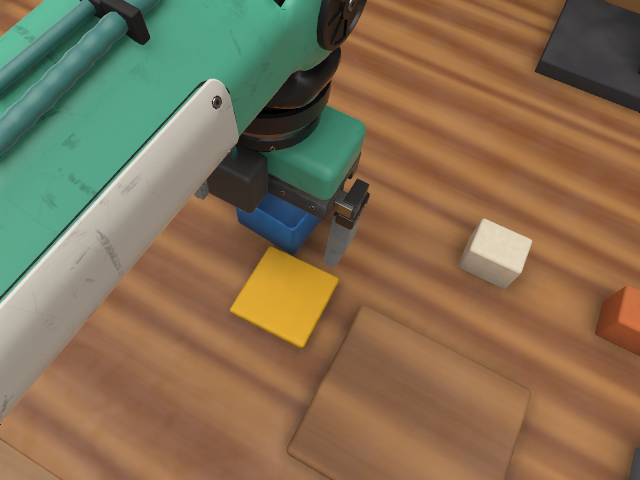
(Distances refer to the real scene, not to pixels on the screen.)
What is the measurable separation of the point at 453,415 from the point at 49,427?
325 mm

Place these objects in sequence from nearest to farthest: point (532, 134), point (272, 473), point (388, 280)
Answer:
point (272, 473) → point (388, 280) → point (532, 134)

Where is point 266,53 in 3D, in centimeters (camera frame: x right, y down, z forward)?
(-1.9, -6.5, 16.9)

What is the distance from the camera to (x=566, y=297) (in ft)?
1.544

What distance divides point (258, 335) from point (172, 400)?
0.290 ft

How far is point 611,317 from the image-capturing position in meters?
0.434

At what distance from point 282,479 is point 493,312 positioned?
239mm

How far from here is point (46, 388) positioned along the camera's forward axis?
0.406 meters

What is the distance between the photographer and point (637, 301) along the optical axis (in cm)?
42.8

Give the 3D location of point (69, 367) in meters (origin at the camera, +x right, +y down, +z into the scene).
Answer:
(-0.213, 0.108, 0.415)

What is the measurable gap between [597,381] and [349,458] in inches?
9.23

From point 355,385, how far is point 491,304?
0.158m

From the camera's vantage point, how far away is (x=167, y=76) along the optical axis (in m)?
0.146

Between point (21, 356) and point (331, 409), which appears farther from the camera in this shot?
point (331, 409)

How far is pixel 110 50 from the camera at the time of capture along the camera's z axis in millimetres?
137

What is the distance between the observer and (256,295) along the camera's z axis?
0.446 m

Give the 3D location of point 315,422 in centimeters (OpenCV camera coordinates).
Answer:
(-0.4, 14.5, 38.7)

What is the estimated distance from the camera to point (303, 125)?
251 mm

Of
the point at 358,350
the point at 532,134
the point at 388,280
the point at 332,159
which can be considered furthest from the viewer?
the point at 532,134

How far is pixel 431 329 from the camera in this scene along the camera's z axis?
44.8 centimetres

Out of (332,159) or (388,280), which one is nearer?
(332,159)

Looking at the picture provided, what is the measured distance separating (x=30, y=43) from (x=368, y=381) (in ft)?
1.127

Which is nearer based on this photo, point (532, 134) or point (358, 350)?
point (358, 350)
